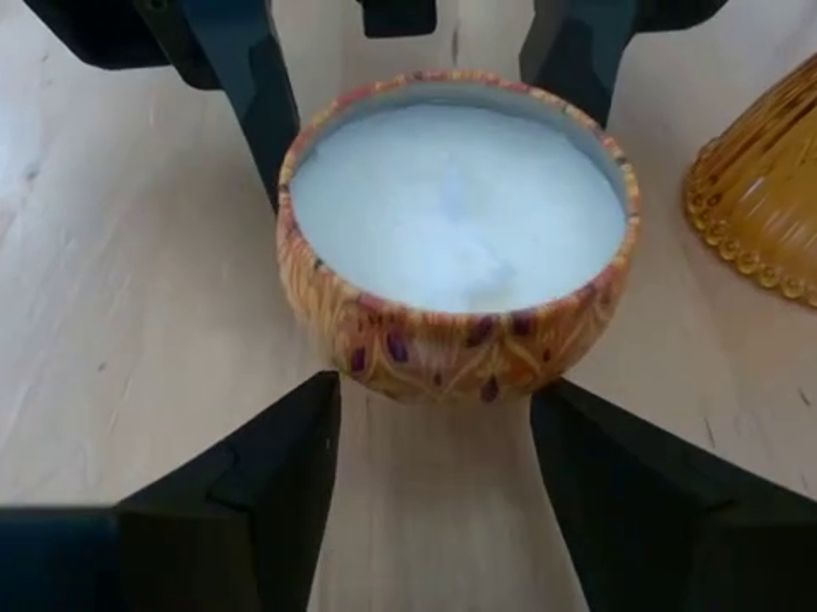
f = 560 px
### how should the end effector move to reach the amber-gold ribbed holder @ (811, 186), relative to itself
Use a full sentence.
The hand-frame displacement from the fingertips to the amber-gold ribbed holder @ (811, 186) is 0.091 m to the right, 0.036 m up and 0.040 m forward.

